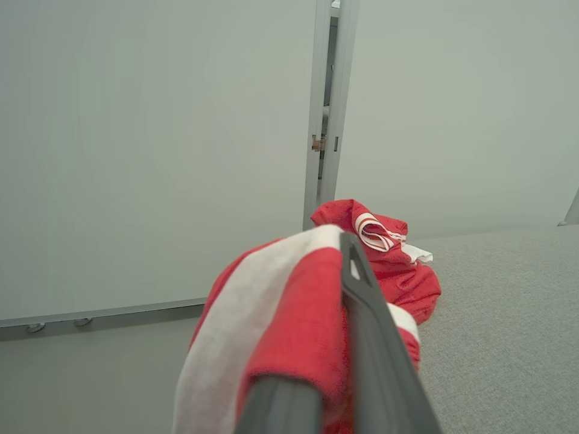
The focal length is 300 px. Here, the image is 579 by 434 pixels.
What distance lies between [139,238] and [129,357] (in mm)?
284

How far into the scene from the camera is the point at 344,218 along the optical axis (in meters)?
0.355

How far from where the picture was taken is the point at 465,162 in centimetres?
79.2

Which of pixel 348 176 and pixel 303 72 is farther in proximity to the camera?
pixel 348 176

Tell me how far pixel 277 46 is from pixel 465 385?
2.097ft

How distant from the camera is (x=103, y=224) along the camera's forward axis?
0.675 meters

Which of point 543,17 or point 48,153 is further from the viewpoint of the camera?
point 543,17

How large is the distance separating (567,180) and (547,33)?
51.4cm

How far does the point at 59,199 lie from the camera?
0.636m

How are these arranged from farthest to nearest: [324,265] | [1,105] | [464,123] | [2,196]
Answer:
[464,123] > [2,196] > [1,105] > [324,265]

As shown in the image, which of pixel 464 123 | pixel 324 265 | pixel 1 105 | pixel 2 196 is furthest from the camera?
pixel 464 123

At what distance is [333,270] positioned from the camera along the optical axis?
0.088 m

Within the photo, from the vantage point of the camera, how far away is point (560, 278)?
40.3cm

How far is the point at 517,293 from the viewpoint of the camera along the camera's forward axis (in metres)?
0.373

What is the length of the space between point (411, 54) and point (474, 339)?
2.047 ft

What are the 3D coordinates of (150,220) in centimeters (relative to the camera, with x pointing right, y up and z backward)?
(-30.5, -0.9, -69.3)

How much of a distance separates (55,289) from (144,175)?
33.9cm

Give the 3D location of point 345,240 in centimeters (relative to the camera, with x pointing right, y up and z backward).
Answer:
(2.0, -0.9, -10.2)

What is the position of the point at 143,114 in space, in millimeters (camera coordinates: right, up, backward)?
(-281, 199, -603)

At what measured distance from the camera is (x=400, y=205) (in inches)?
31.86

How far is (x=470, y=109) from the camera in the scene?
2.387 ft

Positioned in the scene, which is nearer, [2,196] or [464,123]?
[2,196]

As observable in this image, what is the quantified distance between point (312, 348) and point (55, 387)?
32.77 inches
